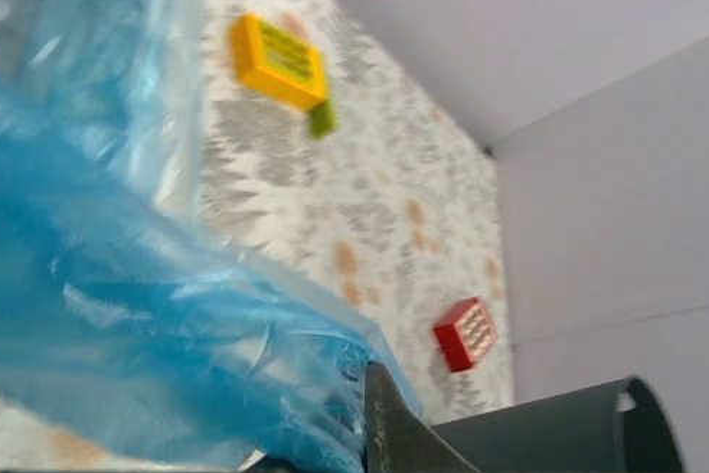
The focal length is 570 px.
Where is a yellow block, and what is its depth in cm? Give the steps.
Pixel: (275, 62)
Opposite edges: (229, 39), (326, 90)
Span in pixels = sqrt((326 - 229)^2 + (90 - 39)^2) = 110 px
Actual span: about 11.0 cm
Depth = focal length * actual span / span in pixels = 570 * 11.0 / 110 = 57.0 cm
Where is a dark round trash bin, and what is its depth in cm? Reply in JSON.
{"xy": [608, 427], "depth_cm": 40.3}
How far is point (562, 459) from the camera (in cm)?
41.3
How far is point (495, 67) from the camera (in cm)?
90.1
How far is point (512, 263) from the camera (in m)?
0.933
